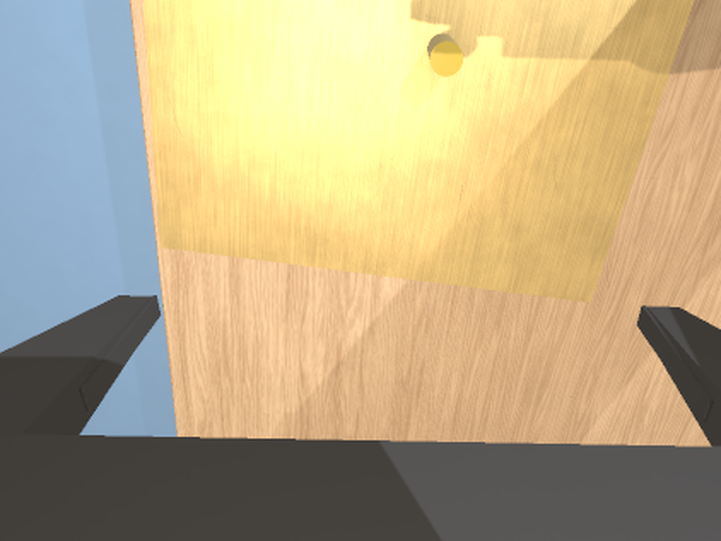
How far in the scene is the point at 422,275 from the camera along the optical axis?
1.697ft

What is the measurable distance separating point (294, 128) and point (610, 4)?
26.2 cm

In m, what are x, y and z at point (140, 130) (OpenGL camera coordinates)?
(-0.456, 0.295, -1.215)

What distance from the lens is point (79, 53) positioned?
1.154 metres

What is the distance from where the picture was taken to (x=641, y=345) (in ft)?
1.751

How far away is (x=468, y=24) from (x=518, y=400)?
0.373 meters

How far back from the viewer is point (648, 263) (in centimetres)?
49.3

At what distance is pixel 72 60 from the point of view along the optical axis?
1161 millimetres

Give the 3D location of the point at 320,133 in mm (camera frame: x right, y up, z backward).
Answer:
(-31, 113, -464)

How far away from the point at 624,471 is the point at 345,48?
427mm

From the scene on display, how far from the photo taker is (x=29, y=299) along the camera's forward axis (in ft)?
4.721

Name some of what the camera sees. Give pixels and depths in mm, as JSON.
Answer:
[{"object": "cylinder", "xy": [445, 55], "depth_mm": 368}]

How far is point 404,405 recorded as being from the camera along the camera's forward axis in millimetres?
592

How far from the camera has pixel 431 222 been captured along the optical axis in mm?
492
